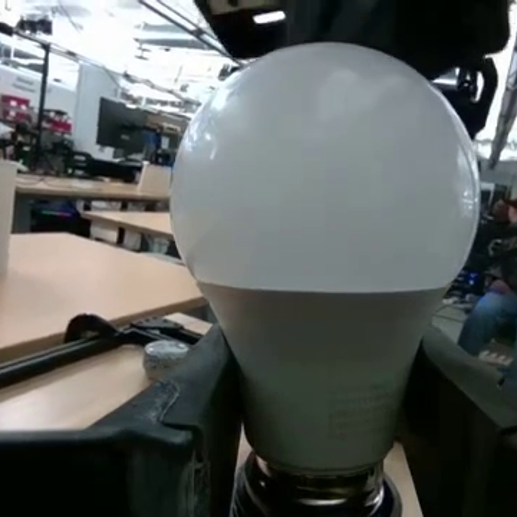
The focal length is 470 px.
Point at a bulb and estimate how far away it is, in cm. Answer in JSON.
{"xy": [325, 188], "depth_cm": 6.5}
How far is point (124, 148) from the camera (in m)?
4.340
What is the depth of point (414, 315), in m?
0.072
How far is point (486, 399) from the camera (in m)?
0.067
